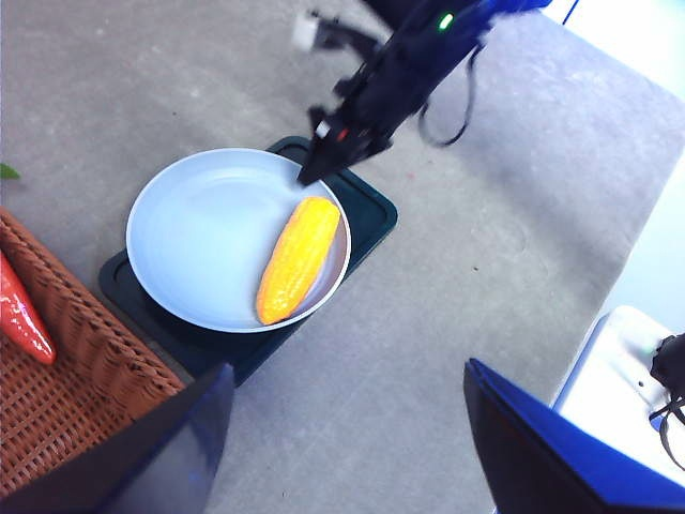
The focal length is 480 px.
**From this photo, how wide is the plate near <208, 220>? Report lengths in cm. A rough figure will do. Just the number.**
20

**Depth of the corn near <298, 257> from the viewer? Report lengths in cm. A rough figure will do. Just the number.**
45

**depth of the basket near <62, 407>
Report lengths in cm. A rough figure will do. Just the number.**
37

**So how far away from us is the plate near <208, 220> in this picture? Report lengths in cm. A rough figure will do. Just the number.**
49

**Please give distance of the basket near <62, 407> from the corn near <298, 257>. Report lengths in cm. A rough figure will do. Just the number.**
22

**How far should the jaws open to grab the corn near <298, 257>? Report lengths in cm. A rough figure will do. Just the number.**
5

